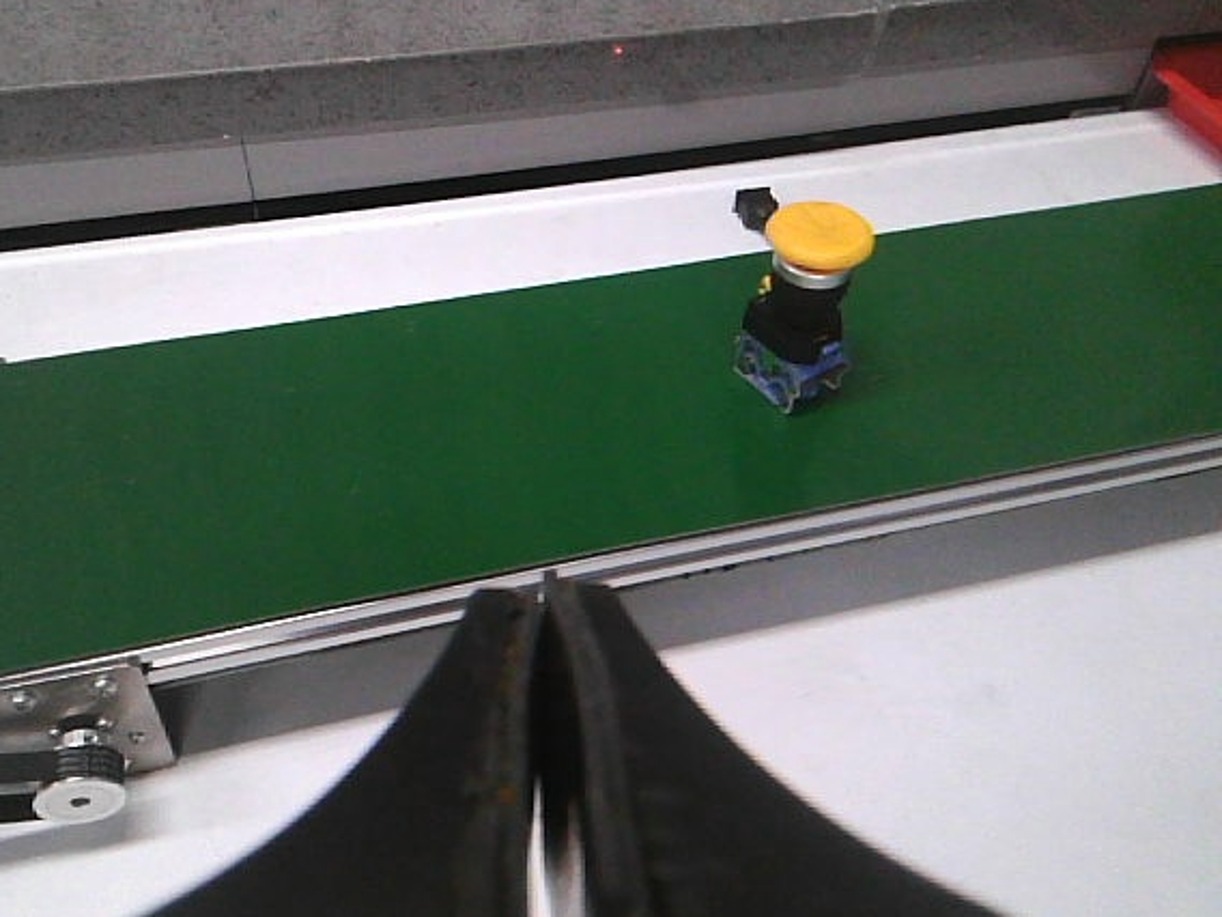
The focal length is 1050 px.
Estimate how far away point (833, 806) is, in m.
0.378
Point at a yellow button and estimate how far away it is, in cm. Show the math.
Pixel: (818, 235)
Edge pixels: (769, 236), (874, 236)
Size in pixels = 874 − 769 = 105 px
Real size ≈ 3.6 cm
Distance from the camera = focal length × real size ÷ size in pixels = 1050 × 3.6 ÷ 105 = 36.0 cm
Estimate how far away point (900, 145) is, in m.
0.685
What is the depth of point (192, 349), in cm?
43.7
